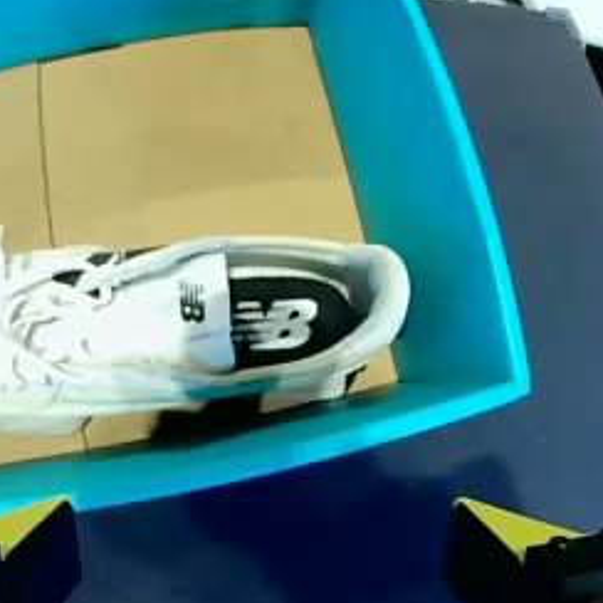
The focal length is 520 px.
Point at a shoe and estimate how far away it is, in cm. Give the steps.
Location: (35, 342)
Edges: (149, 250), (149, 411)
Size in pixels = 411 - 250 = 161 px
Actual size ~ 7.8 cm
Distance from the camera = focal length * actual size / size in pixels = 520 * 7.8 / 161 = 25.2 cm
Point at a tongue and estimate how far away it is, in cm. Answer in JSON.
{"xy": [166, 317], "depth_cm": 22.7}
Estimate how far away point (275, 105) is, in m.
0.356
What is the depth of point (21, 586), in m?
0.076
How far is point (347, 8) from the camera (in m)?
0.295
